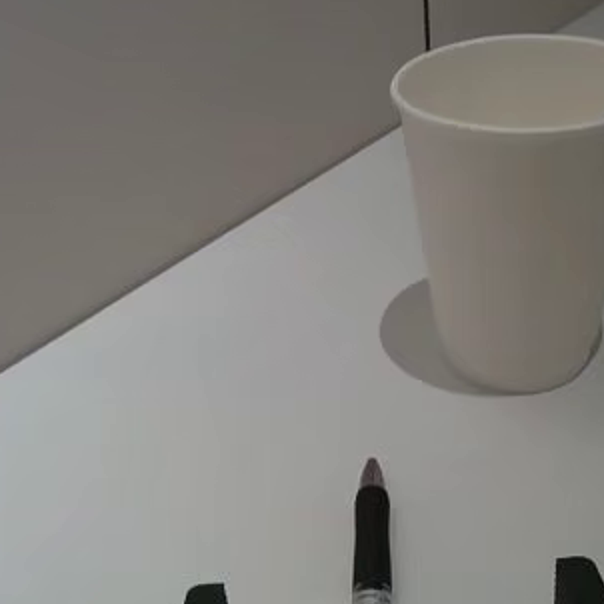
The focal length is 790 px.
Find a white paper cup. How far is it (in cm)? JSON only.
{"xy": [503, 223], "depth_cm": 24.4}
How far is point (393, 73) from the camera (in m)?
0.491
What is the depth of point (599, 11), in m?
0.659
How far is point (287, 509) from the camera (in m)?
0.251
